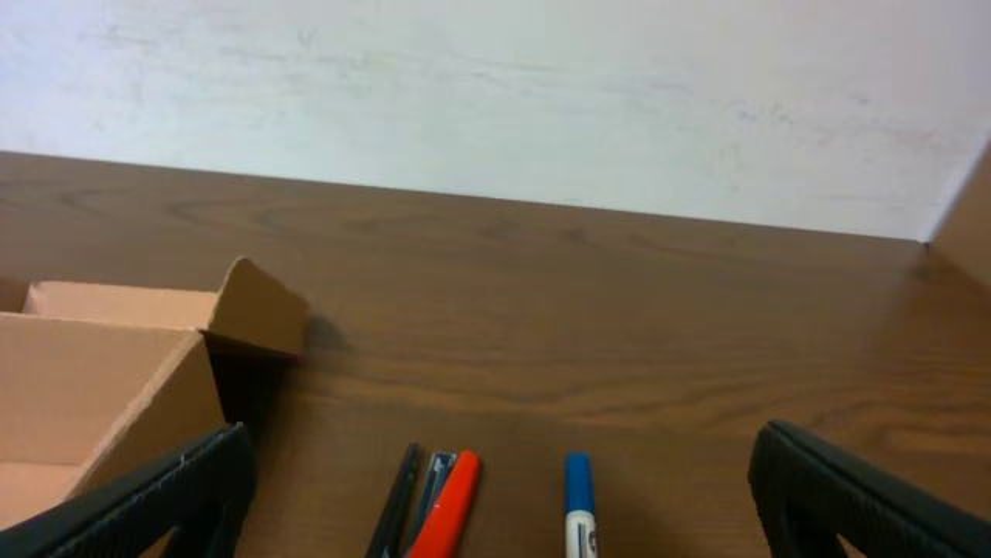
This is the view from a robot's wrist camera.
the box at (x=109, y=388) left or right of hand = left
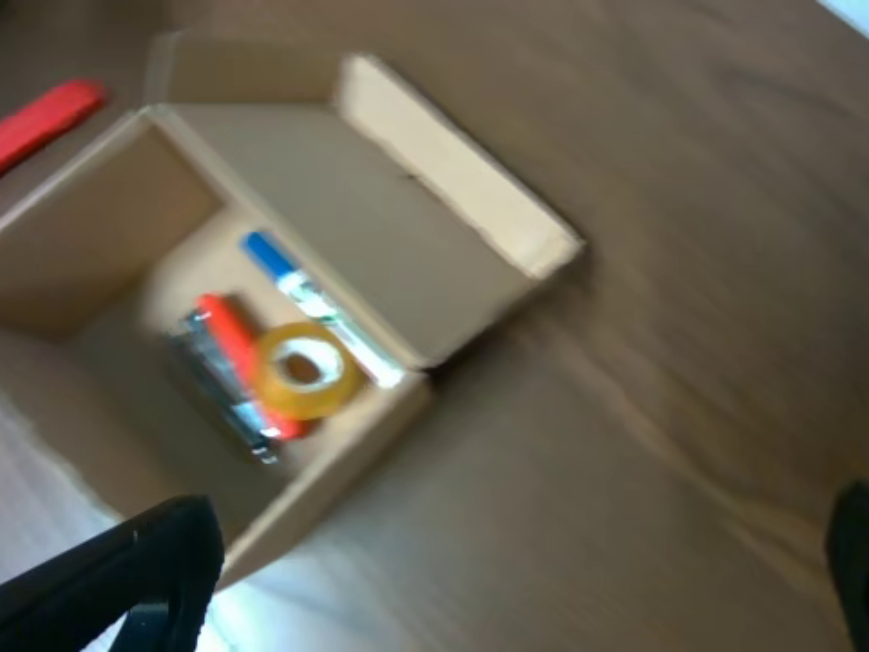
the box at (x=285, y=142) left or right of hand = left
